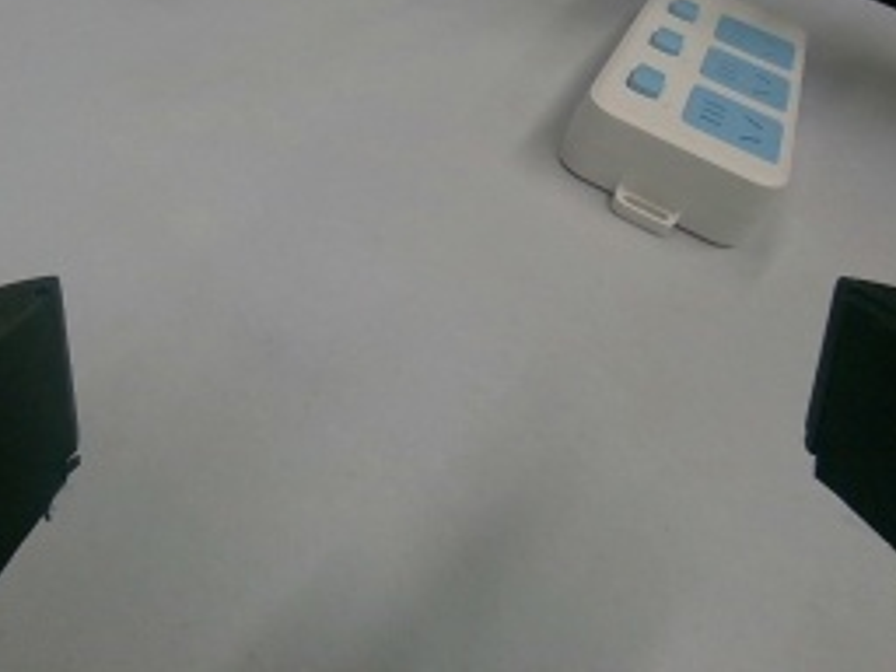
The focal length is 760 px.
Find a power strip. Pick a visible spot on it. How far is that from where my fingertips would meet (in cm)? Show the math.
Where the fingertips would meet: at (440, 295), depth ≈ 11.2 cm
Power strip: at (677, 141), depth ≈ 24.4 cm
Ahead = object depth − fingertip depth = 24.4 − 11.2 = 13.2 cm
Right of the fingertips ≈ 8.9 cm
Down from the fingertips ≈ -4.2 cm
Straight-line distance = √(ahead² + right² + down²) = √(13.2² + 8.9² + (-4.2)²) = 16.5 cm
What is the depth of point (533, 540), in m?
0.163
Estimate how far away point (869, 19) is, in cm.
48.3
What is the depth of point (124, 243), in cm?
19.8
